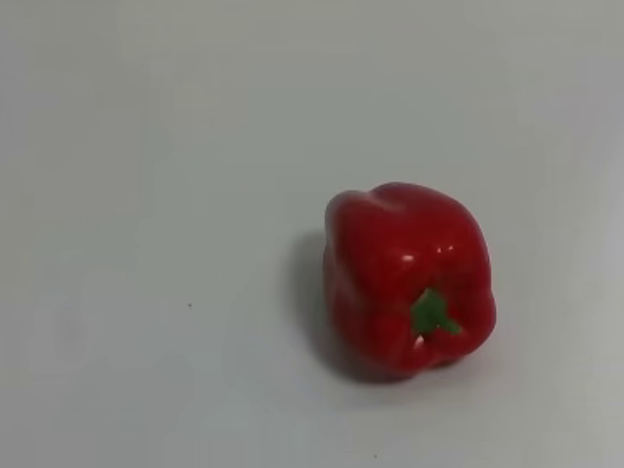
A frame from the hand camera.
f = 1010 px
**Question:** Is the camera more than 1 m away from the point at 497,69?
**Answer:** No.

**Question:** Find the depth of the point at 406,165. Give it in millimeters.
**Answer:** 551 mm.

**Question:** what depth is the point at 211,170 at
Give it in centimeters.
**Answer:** 55.0 cm.

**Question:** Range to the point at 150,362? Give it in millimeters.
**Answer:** 463 mm.

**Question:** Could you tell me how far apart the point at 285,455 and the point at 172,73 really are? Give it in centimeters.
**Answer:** 27.1 cm.

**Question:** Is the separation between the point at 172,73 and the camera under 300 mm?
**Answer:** No.

